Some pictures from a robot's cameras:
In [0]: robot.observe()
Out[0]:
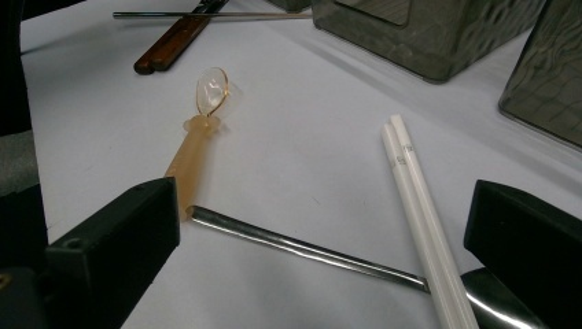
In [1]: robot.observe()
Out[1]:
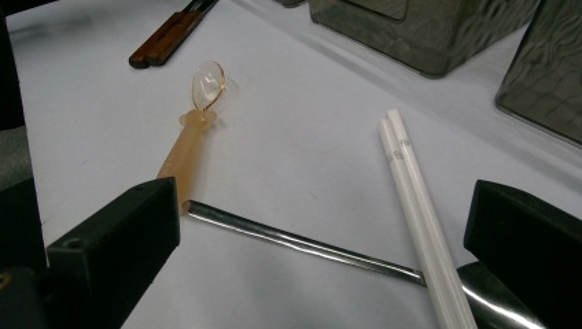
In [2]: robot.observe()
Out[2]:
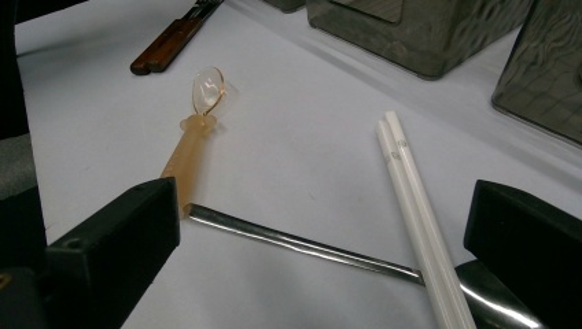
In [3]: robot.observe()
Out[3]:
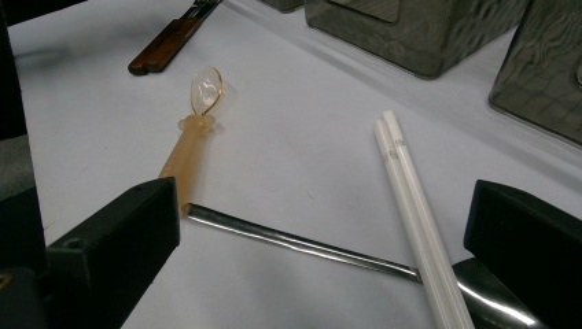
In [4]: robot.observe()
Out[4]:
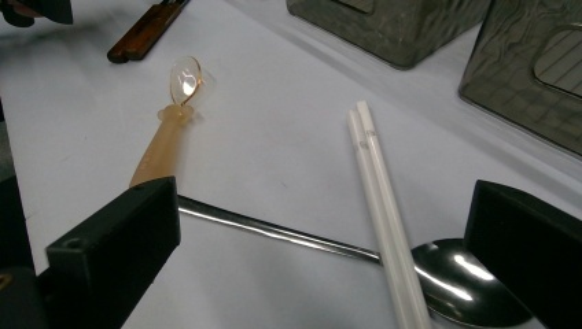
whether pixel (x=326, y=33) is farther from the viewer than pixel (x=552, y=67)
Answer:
yes
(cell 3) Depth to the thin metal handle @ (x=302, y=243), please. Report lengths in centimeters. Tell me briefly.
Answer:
14.7 cm or so.
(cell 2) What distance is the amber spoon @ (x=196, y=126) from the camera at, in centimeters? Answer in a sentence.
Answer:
The camera is 20.4 cm from the amber spoon @ (x=196, y=126).
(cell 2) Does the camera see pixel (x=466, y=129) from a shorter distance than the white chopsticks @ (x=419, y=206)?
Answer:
no
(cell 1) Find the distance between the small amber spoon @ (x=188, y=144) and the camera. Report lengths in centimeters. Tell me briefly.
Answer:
Depth: 18.7 cm.
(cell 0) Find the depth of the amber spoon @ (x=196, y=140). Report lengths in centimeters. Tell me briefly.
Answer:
Roughly 19.5 cm.
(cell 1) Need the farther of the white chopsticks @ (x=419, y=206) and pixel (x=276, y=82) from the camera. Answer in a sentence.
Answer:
Pixel (x=276, y=82) lies farther out.
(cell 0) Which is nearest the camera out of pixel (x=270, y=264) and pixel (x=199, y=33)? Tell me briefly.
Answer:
Closer: pixel (x=270, y=264)
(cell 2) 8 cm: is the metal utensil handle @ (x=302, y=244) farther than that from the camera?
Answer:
yes
